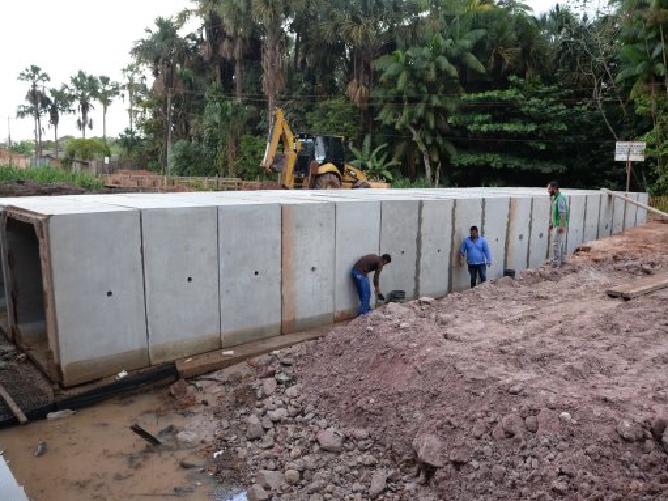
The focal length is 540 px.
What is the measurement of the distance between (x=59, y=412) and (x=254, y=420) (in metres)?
2.36

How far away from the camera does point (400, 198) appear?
10690 mm

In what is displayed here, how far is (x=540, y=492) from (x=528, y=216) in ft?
34.0

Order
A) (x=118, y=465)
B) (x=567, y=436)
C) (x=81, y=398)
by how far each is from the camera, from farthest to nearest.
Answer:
(x=81, y=398) > (x=118, y=465) > (x=567, y=436)

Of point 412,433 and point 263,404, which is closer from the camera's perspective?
point 412,433

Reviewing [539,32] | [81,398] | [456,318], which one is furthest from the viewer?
[539,32]

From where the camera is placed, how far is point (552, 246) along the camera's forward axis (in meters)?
14.6

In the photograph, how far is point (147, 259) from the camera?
718 cm

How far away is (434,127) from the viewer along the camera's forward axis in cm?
3151

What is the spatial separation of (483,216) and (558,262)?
220cm

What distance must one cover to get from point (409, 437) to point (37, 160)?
57879mm

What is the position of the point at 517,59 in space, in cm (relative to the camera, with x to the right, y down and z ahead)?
(1088, -1134, 3133)

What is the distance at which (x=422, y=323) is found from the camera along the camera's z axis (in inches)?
311

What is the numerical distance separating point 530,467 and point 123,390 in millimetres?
5017

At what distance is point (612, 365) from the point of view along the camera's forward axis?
6212mm

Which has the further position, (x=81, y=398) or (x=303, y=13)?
(x=303, y=13)

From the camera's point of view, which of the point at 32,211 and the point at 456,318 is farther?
the point at 456,318

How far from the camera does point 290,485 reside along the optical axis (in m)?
5.11

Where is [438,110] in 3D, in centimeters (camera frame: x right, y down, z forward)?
(618, -825, 3131)

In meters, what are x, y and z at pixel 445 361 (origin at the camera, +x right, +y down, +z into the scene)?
(1.29, 1.29, 6.16)

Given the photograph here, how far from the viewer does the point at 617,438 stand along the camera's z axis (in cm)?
444

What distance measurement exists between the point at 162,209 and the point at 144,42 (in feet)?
130

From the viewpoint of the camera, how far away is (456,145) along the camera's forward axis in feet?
108
